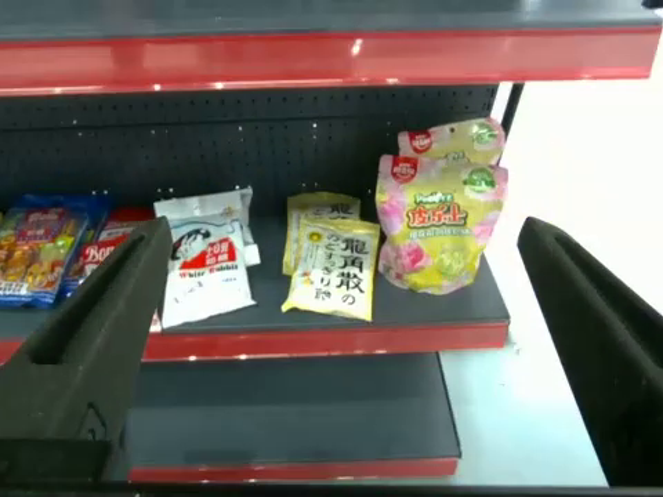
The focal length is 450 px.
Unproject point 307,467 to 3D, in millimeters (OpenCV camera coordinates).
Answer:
(-50, 455, 942)

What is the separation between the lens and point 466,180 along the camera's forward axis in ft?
2.068

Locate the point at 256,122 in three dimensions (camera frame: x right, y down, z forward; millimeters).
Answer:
(-126, -211, 757)

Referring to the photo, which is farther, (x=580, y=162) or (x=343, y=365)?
(x=580, y=162)

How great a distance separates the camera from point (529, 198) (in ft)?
5.805

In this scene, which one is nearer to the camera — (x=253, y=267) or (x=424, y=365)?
(x=253, y=267)

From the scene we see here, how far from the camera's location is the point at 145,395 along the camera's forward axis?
1013mm

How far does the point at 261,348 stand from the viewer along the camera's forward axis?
0.670m

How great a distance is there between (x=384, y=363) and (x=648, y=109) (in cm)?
192.0

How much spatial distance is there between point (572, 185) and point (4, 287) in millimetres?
1871

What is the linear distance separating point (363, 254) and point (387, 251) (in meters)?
0.048

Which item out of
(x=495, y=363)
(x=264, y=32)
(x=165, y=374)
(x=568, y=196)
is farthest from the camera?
(x=568, y=196)

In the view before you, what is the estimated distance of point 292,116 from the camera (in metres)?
0.760

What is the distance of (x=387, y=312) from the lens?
2.273 ft

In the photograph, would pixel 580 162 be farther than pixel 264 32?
Yes

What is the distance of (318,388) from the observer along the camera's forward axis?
1048 mm

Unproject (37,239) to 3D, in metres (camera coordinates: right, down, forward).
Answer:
(-0.491, -0.015, 0.736)

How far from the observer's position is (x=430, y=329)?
2.251 feet

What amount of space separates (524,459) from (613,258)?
0.829 m

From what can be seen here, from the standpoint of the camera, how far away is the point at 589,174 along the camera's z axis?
1.867 metres

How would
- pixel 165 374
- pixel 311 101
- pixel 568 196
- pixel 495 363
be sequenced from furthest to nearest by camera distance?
pixel 568 196 → pixel 495 363 → pixel 165 374 → pixel 311 101

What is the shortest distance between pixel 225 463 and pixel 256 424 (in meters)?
0.098

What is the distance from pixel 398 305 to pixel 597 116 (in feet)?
6.257
